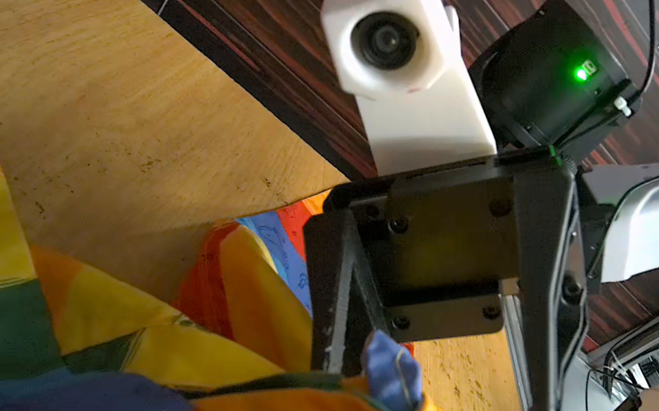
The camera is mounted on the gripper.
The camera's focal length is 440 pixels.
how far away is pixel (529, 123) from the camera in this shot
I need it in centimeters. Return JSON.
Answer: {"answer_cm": 20.9}
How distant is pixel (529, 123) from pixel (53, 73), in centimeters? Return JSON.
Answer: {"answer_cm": 35.5}
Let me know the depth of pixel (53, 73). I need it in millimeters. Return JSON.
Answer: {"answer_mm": 376}
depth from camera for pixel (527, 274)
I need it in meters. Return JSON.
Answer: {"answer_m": 0.128}
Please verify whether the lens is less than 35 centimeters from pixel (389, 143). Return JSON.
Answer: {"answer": true}
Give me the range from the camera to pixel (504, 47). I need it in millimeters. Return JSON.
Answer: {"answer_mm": 209}
